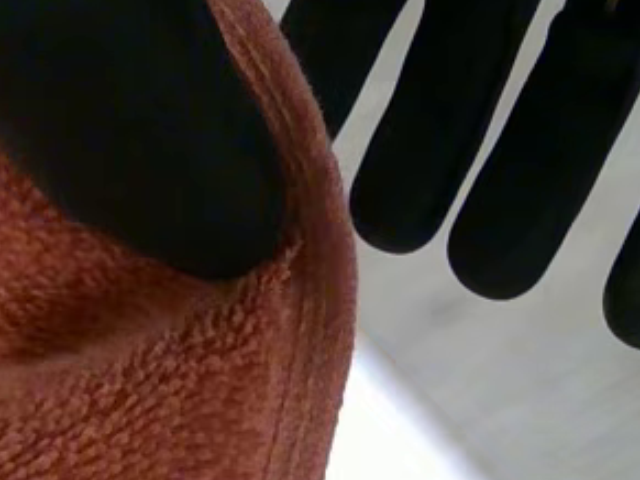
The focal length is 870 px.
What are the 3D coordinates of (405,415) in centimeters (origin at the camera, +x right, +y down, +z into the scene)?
(6.4, 13.0, 63.3)

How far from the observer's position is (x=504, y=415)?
606mm

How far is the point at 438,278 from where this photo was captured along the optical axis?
623mm

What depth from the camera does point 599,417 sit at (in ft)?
1.895

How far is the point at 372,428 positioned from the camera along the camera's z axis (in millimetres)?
582

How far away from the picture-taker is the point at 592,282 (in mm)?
575

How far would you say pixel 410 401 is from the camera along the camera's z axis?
2.091ft

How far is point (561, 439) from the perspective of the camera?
0.590m

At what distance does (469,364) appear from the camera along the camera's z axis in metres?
0.616

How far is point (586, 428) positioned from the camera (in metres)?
0.582
